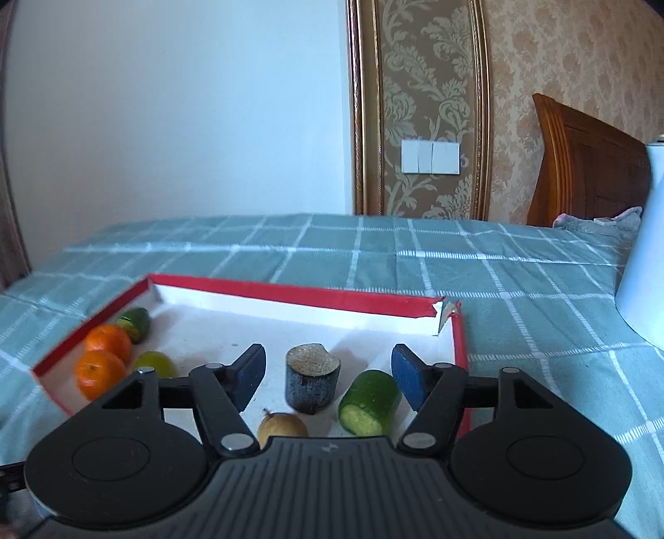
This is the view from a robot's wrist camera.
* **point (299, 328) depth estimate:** 26.7 cm
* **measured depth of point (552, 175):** 74.3 cm
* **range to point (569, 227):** 71.8 cm
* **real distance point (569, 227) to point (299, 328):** 89.3 cm
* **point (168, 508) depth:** 3.5 cm
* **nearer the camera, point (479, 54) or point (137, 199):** point (479, 54)
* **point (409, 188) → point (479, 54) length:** 46.3 cm
